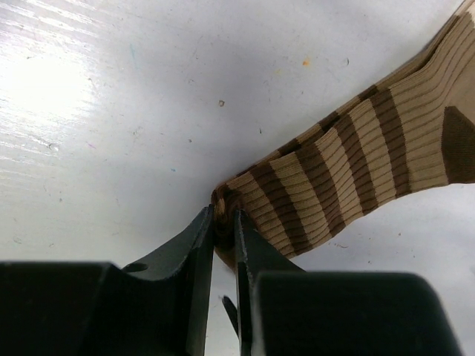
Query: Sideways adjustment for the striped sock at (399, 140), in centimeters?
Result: 10.0 centimeters to the right.
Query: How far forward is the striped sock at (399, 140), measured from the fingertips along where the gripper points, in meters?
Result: 0.043 meters.
